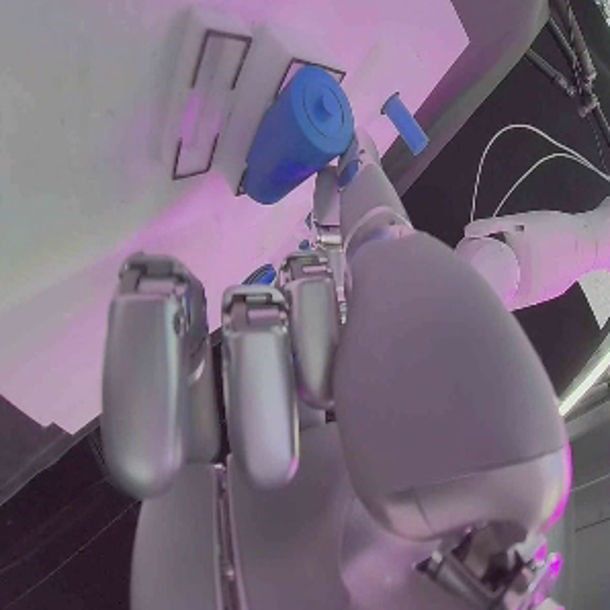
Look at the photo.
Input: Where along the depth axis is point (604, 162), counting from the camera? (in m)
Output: Around 0.351 m.
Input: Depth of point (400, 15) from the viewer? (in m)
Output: It's 0.119 m away.
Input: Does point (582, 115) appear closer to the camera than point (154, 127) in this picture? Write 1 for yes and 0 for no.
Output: 0
